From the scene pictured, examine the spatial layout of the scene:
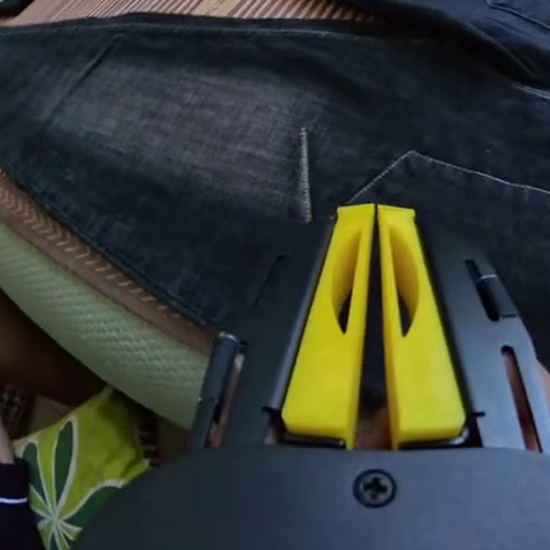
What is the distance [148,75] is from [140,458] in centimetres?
40.6

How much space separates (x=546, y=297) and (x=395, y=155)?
0.470 feet

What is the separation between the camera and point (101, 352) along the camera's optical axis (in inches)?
11.46

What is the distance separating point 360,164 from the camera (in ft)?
0.782

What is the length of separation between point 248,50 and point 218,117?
0.082 meters

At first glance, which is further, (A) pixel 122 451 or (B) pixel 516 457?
(A) pixel 122 451

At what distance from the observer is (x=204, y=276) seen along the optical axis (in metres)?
0.244

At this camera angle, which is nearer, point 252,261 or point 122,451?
point 252,261

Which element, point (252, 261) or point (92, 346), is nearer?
point (252, 261)

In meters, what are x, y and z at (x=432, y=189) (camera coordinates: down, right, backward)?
(-0.057, 0.105, -0.219)

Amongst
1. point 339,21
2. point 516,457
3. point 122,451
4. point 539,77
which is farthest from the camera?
point 122,451

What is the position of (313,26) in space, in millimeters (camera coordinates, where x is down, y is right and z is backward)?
(-236, 26, -288)

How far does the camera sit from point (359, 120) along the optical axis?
9.83 inches

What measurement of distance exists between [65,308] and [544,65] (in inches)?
18.51

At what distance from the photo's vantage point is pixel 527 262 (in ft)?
0.610

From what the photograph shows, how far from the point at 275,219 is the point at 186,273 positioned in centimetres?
7.2

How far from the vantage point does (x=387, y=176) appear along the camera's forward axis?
9.03 inches

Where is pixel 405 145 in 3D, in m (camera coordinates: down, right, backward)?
(-0.093, 0.093, -0.233)

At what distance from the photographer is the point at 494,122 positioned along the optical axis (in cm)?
21.8

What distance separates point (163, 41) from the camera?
0.325 m

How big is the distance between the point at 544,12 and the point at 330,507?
447mm

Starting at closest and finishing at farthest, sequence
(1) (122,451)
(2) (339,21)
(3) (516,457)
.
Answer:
(3) (516,457)
(2) (339,21)
(1) (122,451)

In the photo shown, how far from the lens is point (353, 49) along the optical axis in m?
0.270
